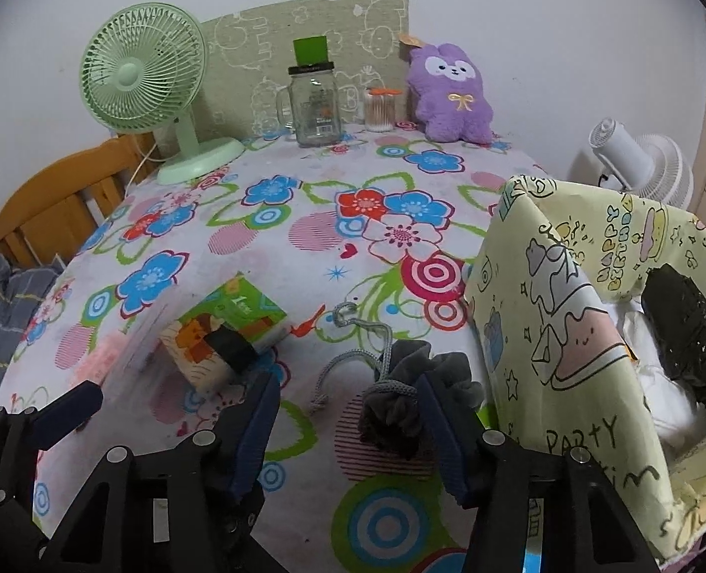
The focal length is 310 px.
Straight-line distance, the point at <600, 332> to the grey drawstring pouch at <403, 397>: 8.0 cm.
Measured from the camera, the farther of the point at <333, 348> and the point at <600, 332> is the point at <333, 348>.
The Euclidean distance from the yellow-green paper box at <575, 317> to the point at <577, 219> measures 9.0 cm.
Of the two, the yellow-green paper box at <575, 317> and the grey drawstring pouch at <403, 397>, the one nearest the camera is the yellow-green paper box.
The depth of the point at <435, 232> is 26.2 cm.
